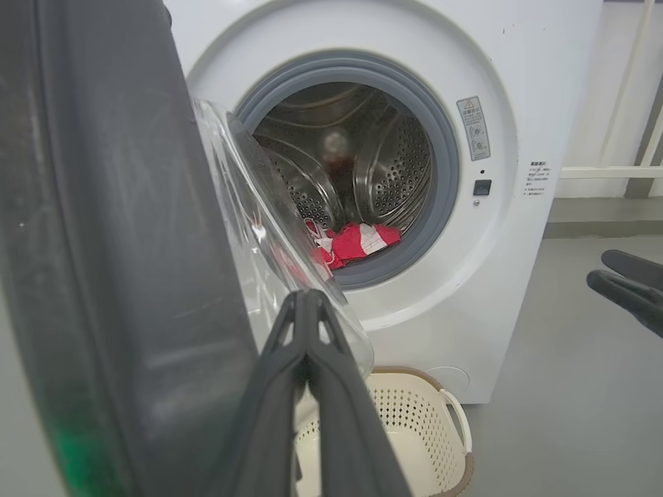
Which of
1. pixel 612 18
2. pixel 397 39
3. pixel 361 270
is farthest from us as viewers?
pixel 612 18

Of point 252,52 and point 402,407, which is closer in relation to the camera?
point 252,52

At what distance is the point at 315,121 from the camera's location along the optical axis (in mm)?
808

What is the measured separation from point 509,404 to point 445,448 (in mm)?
261

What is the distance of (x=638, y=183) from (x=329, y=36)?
1.904m

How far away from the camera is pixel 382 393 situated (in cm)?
63.2

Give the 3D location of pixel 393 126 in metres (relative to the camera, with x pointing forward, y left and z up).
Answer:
(0.802, -0.144, 0.283)

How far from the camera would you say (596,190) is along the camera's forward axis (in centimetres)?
164.6

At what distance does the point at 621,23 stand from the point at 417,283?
59.17 inches

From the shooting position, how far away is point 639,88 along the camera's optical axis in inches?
56.15

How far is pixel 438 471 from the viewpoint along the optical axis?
0.568m

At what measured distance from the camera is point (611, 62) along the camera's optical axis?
4.405ft

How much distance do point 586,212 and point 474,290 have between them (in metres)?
1.279

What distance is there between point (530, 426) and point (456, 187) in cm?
53.0

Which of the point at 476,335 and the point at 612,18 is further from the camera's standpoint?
the point at 612,18

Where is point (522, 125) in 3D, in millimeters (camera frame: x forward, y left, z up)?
(442, -245, 157)

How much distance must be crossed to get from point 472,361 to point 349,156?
53.6 centimetres

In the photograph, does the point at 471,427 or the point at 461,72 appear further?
the point at 471,427

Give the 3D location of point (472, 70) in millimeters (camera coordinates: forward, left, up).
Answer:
(426, -173, 220)

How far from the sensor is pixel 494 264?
1.752ft

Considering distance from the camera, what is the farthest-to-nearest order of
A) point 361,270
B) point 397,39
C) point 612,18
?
point 612,18
point 361,270
point 397,39

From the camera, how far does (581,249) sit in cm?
133.1

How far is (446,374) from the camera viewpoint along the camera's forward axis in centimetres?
64.6
